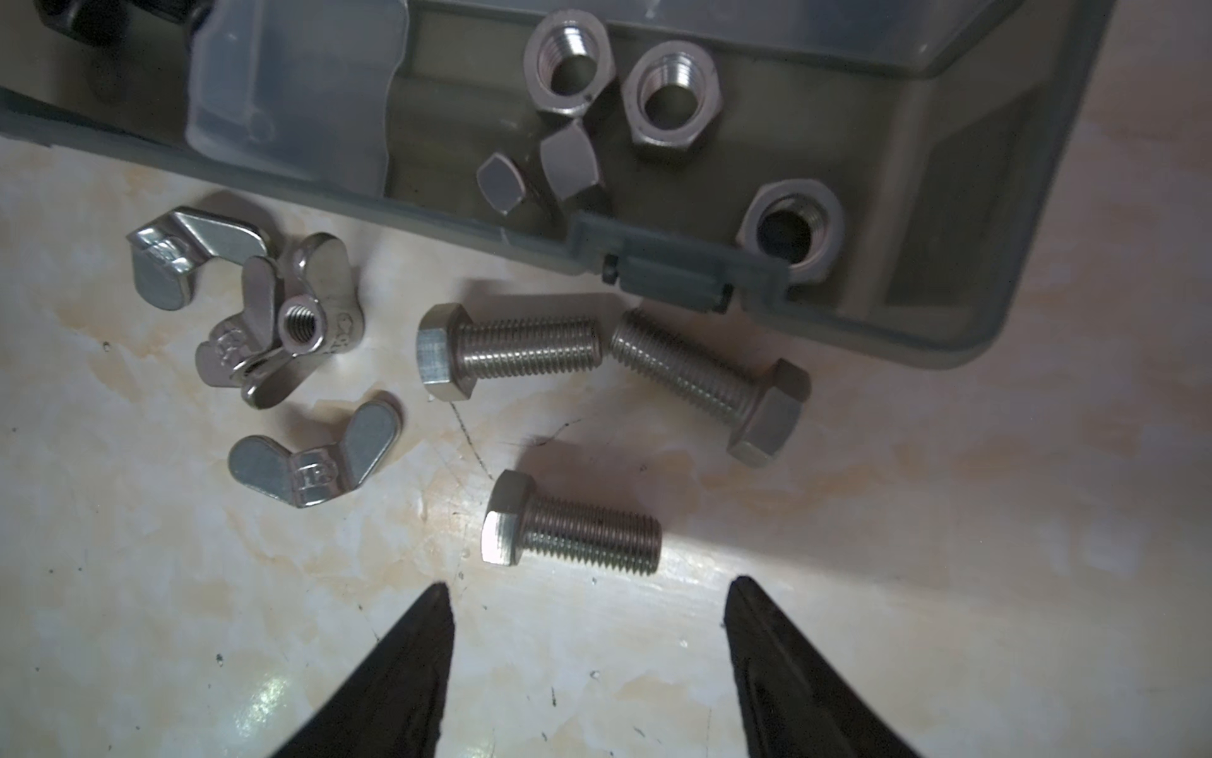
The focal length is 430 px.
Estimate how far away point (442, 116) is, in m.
0.131
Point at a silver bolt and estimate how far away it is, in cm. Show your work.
Pixel: (587, 532)
Opposite edges: (486, 514), (661, 543)
Span in pixels = sqrt((661 - 486)^2 + (543 - 514)^2) = 177 px
Real span: about 5.0 cm
Depth = focal length * real span / span in pixels = 430 * 5.0 / 177 = 12.1 cm
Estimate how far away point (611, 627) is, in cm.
13.8
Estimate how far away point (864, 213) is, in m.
0.111
